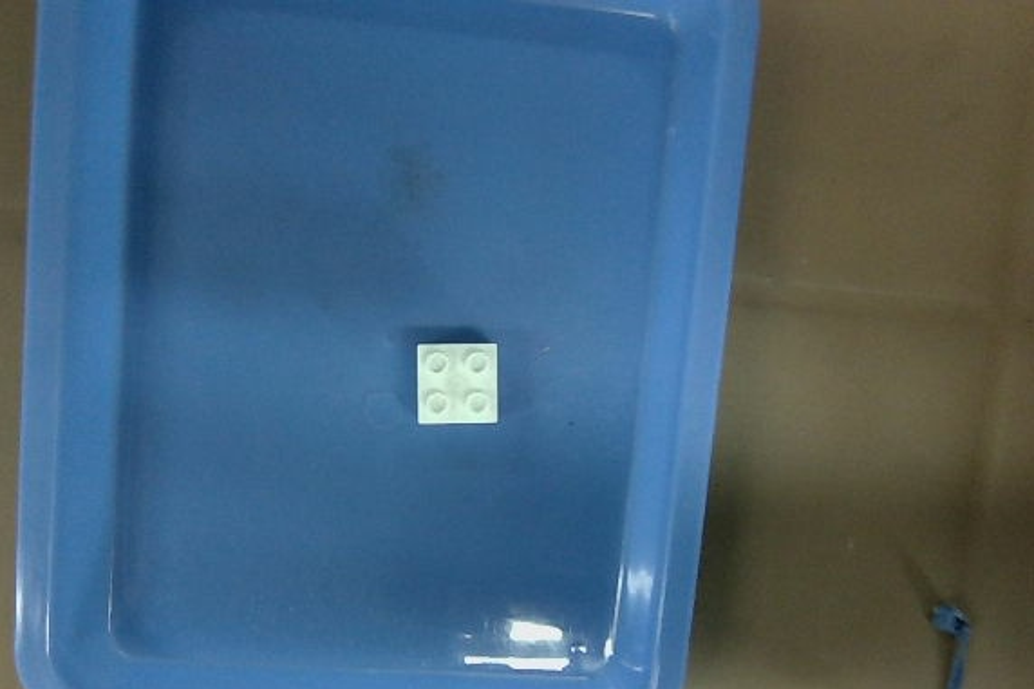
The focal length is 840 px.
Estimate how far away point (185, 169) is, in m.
0.365
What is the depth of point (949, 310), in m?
0.409
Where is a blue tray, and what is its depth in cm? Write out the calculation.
Pixel: (286, 190)
Edge pixels: (26, 355), (716, 381)
Apparent size = sqrt((716 - 26)**2 + (381 - 355)**2) = 690 px
Actual size ~ 28.5 cm
Distance = focal length * actual size / apparent size = 840 * 28.5 / 690 = 34.7 cm
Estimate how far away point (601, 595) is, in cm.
40.3
